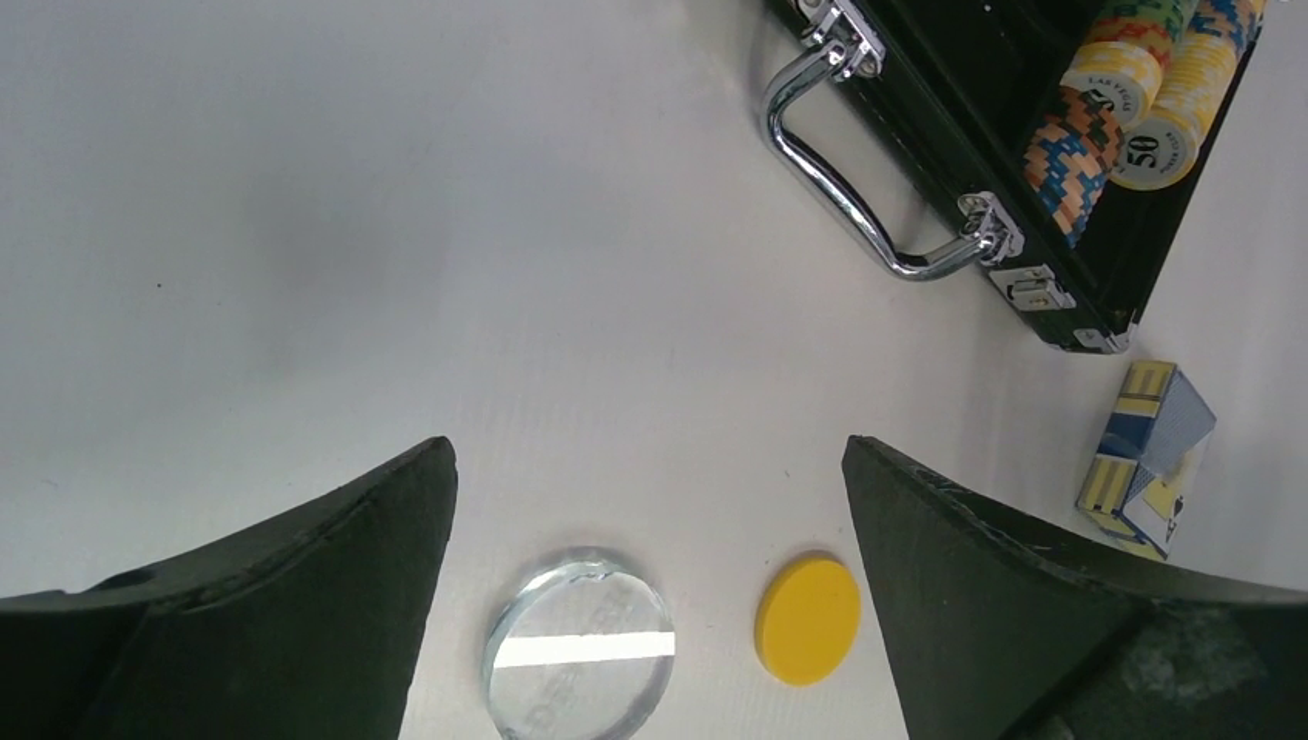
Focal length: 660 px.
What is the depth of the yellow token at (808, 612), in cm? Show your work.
Real span ≈ 5.1 cm
Opposite edges: (808, 558), (808, 683)
Span in pixels = 683 - 558 = 125 px
Distance = focal length · real span / span in pixels = 660 · 5.1 / 125 = 26.9 cm
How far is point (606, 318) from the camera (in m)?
0.21
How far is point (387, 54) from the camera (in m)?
0.17
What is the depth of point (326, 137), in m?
0.17
